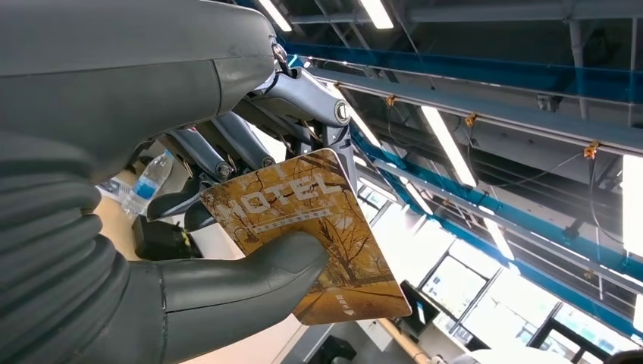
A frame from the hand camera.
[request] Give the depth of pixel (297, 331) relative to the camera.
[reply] From the viewpoint of this photo, pixel (297, 331) is 53 centimeters away.
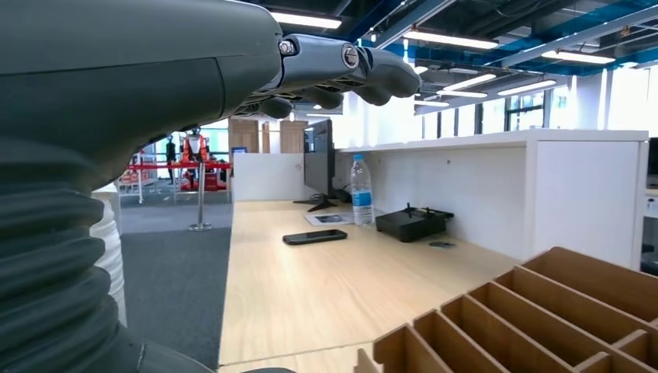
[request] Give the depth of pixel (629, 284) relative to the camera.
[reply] From the viewpoint of this photo, pixel (629, 284) is 20 centimeters away.
